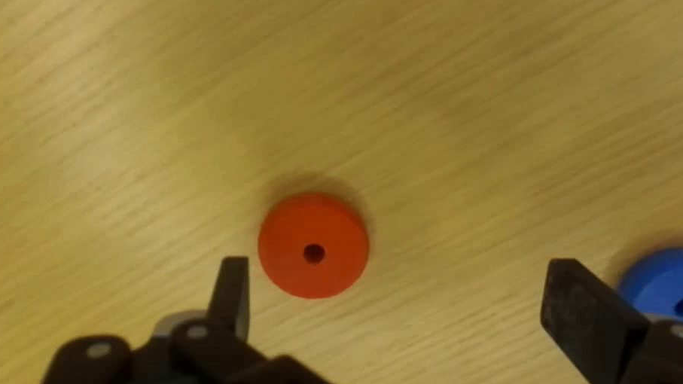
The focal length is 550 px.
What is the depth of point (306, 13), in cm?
16.4
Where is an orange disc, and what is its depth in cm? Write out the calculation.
Pixel: (313, 238)
Opposite edges: (258, 246), (368, 246)
Apparent size = 368 − 258 = 110 px
Actual size ≈ 3.7 cm
Depth = focal length × actual size ÷ apparent size = 550 × 3.7 ÷ 110 = 18.5 cm
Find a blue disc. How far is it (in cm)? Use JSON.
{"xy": [681, 283], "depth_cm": 18.7}
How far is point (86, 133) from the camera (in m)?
0.18
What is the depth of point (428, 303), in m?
0.20
